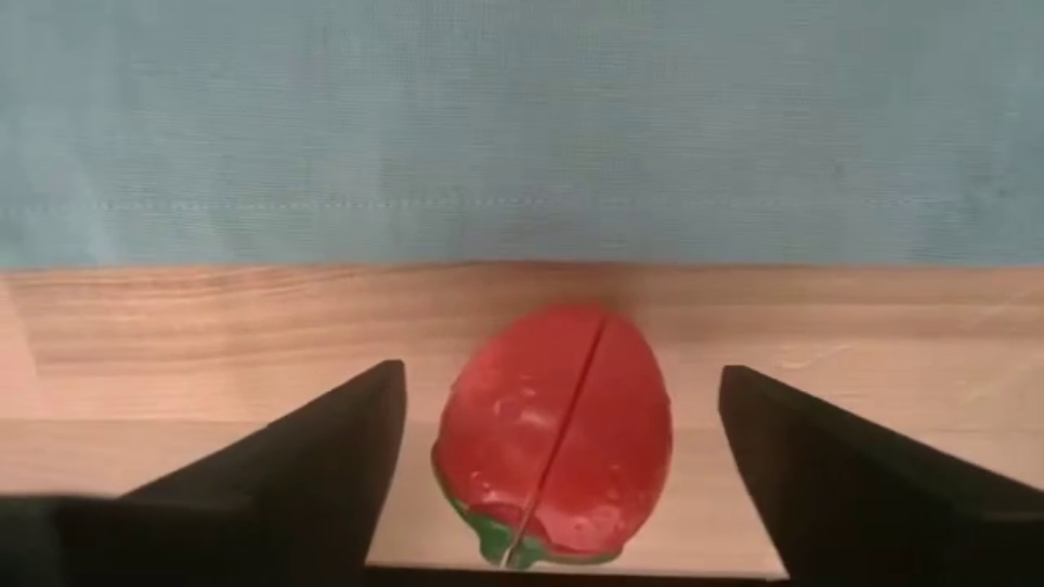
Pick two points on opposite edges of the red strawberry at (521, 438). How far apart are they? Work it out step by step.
Real size ≈ 4.2 cm
Opposite edges: (434, 446), (669, 426)
Size in the image = √((669 - 434)² + (446 - 426)²) = 236 px
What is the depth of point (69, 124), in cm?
10.6
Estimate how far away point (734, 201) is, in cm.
10.0
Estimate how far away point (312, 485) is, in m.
0.06
